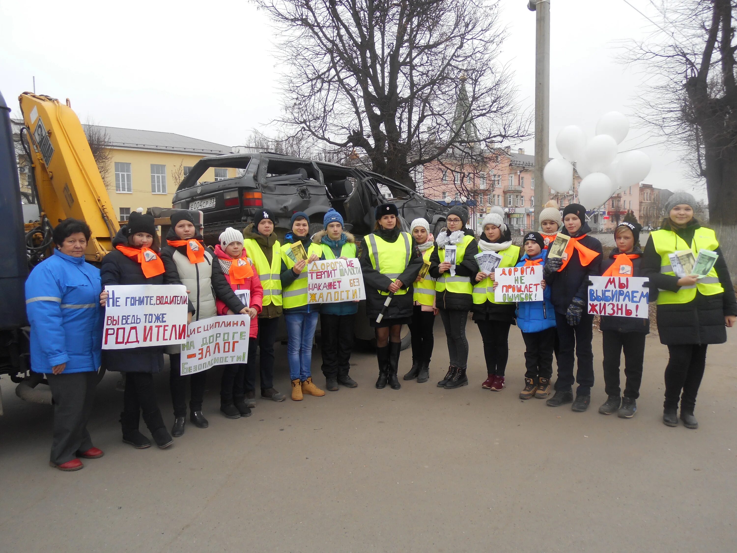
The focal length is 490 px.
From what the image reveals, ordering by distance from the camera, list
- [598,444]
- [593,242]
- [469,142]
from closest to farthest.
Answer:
1. [598,444]
2. [593,242]
3. [469,142]

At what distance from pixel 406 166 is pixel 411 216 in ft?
20.3

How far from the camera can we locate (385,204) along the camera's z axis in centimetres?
547

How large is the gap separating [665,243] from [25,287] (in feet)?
16.8

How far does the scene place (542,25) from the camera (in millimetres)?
9172

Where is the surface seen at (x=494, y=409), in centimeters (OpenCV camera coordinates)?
(121, 128, 477)

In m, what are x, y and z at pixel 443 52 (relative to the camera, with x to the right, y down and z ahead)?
(2.32, -6.95, 15.35)

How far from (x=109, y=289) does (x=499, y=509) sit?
3103mm

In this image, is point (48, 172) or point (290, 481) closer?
point (290, 481)

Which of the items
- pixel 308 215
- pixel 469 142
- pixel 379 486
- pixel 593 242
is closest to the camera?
pixel 379 486

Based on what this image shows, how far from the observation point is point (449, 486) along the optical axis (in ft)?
10.9

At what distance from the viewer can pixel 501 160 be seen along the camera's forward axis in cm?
1739

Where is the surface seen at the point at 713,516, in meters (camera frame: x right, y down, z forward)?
(2.04, 1.42, 2.94)

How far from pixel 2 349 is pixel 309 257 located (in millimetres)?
2681

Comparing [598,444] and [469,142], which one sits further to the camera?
[469,142]

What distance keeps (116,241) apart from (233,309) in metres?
1.12

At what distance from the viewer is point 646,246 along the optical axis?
4379 millimetres

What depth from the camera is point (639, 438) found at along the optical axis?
4.05 metres

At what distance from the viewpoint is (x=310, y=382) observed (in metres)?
5.34

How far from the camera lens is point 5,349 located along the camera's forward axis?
12.3 ft

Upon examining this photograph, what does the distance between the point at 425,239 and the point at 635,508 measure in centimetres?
338

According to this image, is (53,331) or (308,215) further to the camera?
(308,215)

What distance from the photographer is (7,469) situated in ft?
12.0
